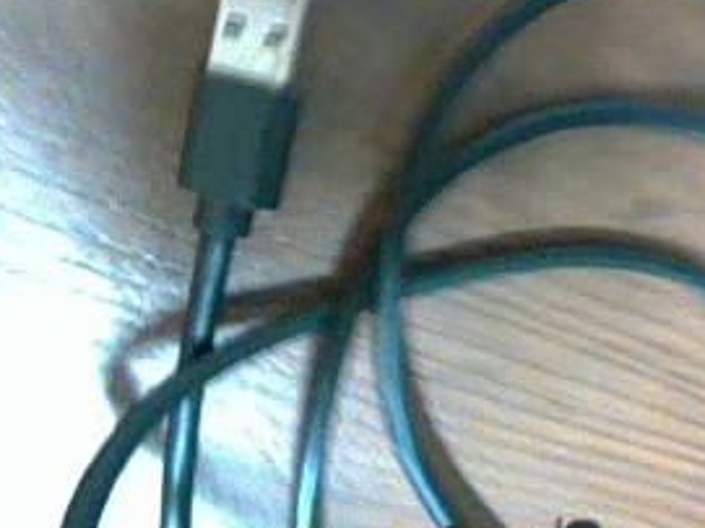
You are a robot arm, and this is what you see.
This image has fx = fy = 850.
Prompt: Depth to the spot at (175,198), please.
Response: Around 126 mm

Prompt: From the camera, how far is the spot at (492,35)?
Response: Around 129 mm

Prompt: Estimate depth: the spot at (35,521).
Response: Around 135 mm

